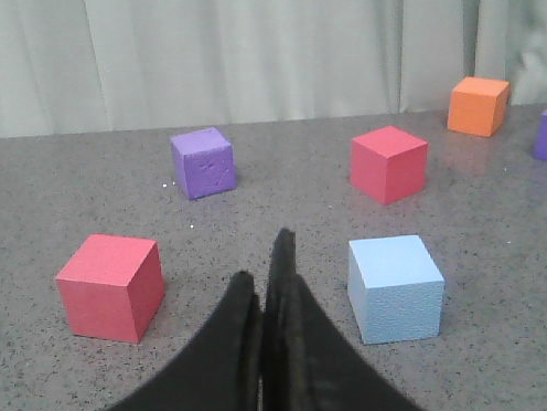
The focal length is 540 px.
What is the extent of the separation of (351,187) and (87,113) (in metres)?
0.423

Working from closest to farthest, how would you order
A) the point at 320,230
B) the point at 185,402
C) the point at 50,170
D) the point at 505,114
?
1. the point at 185,402
2. the point at 320,230
3. the point at 50,170
4. the point at 505,114

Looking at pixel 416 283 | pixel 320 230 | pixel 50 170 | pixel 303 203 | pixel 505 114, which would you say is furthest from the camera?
pixel 505 114

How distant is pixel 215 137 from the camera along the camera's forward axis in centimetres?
63.6

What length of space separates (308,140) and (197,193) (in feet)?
0.660

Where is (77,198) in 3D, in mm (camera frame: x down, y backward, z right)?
(-9, -654, -236)

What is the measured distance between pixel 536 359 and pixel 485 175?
11.30 inches

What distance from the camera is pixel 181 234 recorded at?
0.576 meters

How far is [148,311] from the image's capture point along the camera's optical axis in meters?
0.459

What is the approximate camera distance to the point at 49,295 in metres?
0.504

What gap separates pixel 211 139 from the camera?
0.634m

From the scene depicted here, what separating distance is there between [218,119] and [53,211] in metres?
0.295

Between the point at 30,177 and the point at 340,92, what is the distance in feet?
1.475

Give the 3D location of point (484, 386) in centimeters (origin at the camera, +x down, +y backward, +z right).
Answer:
(12.9, -39.4, 15.1)

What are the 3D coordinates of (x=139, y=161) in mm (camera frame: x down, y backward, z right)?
(-59, -730, -181)

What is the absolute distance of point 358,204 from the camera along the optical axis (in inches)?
23.95

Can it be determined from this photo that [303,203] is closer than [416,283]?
No

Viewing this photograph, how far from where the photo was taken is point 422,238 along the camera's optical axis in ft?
1.796

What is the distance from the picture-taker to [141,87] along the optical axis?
0.792 meters

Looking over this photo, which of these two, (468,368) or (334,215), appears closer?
(468,368)

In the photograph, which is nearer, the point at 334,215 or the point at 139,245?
the point at 139,245

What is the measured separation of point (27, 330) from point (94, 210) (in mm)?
190

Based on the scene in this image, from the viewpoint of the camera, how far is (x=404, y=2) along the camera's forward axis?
73.4cm
